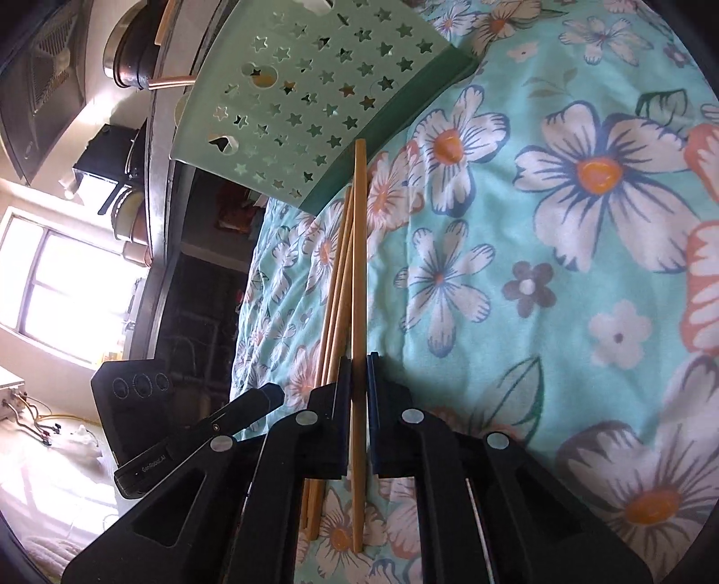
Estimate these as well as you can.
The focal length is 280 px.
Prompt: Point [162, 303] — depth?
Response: 1.044 m

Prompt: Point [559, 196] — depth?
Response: 0.067 m

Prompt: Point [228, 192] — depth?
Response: 1.043 m

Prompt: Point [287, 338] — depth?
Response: 0.217 m

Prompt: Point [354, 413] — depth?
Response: 0.115 m

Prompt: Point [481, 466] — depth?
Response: 0.061 m

